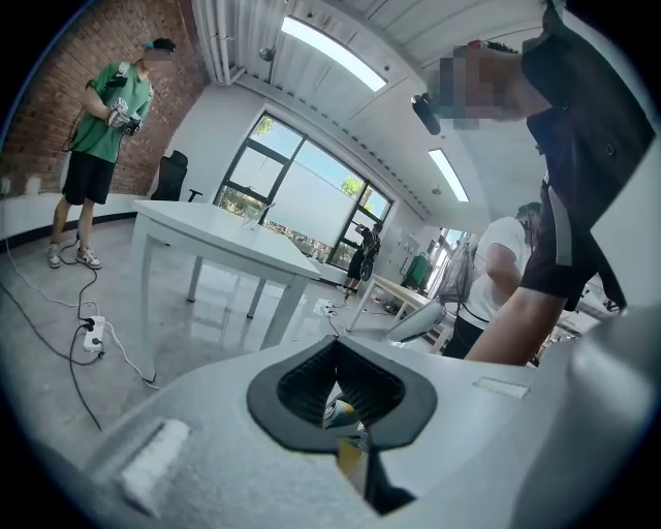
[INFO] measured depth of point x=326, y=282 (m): 3.38
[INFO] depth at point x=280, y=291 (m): 1.99
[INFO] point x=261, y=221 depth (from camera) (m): 2.71
